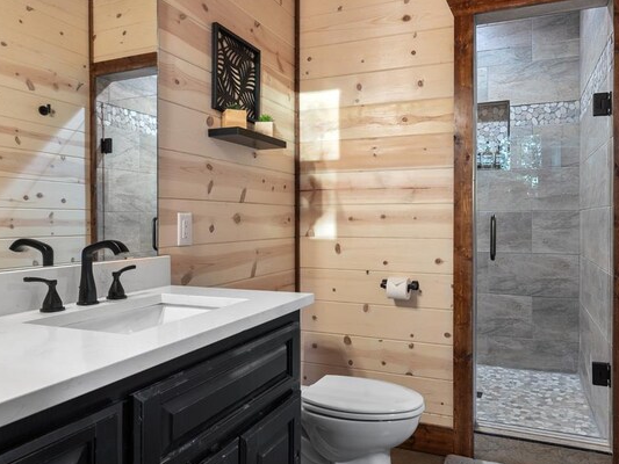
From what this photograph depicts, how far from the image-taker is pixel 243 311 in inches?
48.8

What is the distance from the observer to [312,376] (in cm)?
265

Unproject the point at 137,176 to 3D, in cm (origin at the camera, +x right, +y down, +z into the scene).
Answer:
(-56, -18, 163)

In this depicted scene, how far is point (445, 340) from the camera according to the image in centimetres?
234

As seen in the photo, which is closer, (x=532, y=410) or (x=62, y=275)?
(x=62, y=275)

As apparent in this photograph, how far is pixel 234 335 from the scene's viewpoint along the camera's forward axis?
1161mm

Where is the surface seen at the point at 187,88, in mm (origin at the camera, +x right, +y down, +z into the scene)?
(-454, -536, 1851)

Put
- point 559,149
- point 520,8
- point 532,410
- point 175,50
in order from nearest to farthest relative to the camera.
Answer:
point 175,50 → point 520,8 → point 532,410 → point 559,149

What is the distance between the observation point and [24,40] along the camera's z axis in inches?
49.7

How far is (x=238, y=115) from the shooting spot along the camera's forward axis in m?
1.99

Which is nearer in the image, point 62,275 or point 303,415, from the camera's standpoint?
point 62,275

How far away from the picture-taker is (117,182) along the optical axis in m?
1.54

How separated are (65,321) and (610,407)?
2215 mm

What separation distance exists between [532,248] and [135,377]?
3.31m

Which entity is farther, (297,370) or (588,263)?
(588,263)

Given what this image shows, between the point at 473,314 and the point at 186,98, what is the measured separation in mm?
1586

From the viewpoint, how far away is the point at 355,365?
2.55 meters

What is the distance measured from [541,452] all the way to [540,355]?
57.5 inches

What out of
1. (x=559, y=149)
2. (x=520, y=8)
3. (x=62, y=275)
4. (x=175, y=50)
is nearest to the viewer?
(x=62, y=275)

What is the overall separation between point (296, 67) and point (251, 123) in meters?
0.65

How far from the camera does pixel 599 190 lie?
100 inches

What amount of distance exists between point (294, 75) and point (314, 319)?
131 centimetres

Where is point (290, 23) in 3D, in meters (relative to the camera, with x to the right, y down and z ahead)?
(-0.10, -1.11, 2.61)
